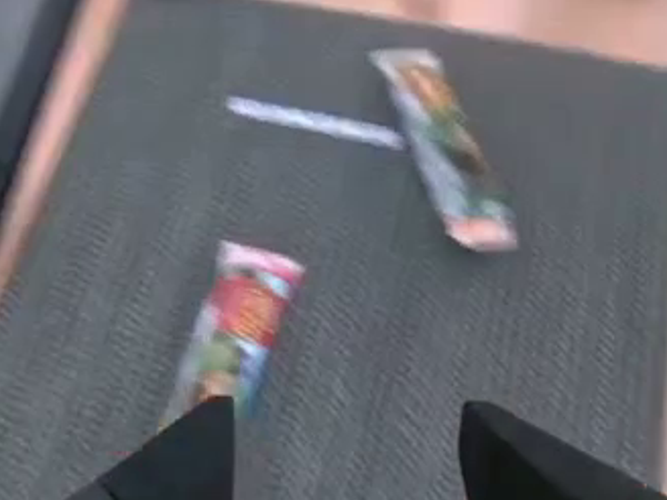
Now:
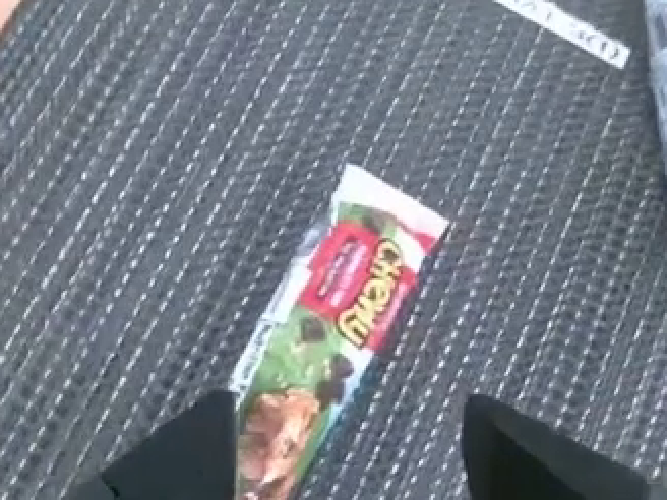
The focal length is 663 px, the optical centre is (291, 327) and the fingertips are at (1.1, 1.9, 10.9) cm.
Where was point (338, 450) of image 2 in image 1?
[253, 404]
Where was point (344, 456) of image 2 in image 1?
[258, 407]
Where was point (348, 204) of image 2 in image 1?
[228, 264]
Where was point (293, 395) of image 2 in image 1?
[213, 374]
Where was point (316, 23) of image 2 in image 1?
[200, 167]
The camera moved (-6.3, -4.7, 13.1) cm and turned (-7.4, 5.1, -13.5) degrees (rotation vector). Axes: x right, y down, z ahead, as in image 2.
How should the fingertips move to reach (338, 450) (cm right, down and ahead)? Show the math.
In image 1: (253, 404)
Lens distortion: small
With the camera's turn undone = (253, 404) rotated by (7.4, -5.1, 13.5) degrees = (187, 301)
Parallax in x = 187 - 338 = -151 px
Pixels from centre = 187 - 291 = -104 px
Depth = (focal length · move right - pixels from centre · move ahead) / parallax = (663 · (-6.3) - (-104) · 13.1) / (-151) = (-4176.9 - (-1362.4)) / (-151) = -2814.5 / (-151) = 18.6 cm
Right of the camera = (x - centre x) · depth / focal length = (338 - 291) · 18.6 / 663 = 1.3 cm
Down from the camera = (y - centre y) · depth / focal length = (450 - 327) · 18.6 / 663 = 3.5 cm
From the fingertips = (right, down, depth) - fingertips = (1.3, 3.5, 18.6) - (1.1, 1.9, 10.9) = (0.2, 1.6, 7.7) cm
Between the fingers? no
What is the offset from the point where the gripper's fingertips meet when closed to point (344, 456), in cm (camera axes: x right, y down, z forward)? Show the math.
In image 1: (258, 407)
Lens distortion: small
With the camera's turn undone = (258, 407) rotated by (7.4, -5.1, 13.5) degrees = (191, 305)
Parallax in x = 191 - 344 = -153 px
Pixels from centre = 191 - 291 = -100 px
Depth = (focal length · move right - pixels from centre · move ahead) / parallax = (663 · (-6.3) - (-100) · 13.1) / (-153) = (-4176.9 - (-1310)) / (-153) = -2866.9 / (-153) = 18.7 cm
Right of the camera = (x - centre x) · depth / focal length = (344 - 291) · 18.7 / 663 = 1.5 cm
Down from the camera = (y - centre y) · depth / focal length = (456 - 327) · 18.7 / 663 = 3.6 cm
From the fingertips = (right, down, depth) - fingertips = (1.5, 3.6, 18.7) - (1.1, 1.9, 10.9) = (0.4, 1.7, 7.8) cm
Between the fingers? no
